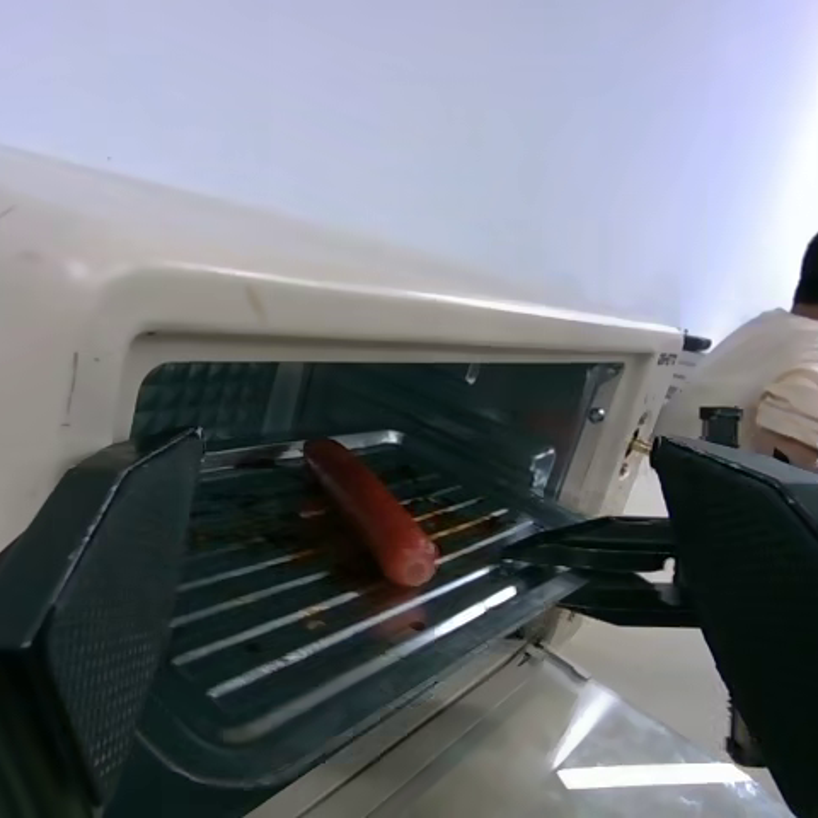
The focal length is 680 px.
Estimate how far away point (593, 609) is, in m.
0.262
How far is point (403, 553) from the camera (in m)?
0.228
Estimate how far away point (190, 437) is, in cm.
10.5
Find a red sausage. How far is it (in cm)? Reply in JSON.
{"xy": [397, 541], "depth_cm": 23.1}
